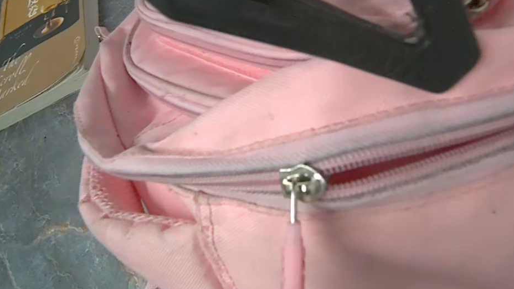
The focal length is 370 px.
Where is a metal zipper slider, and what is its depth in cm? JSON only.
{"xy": [302, 179], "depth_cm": 10.1}
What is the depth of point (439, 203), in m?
0.108
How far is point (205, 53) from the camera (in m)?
0.160
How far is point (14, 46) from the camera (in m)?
0.397
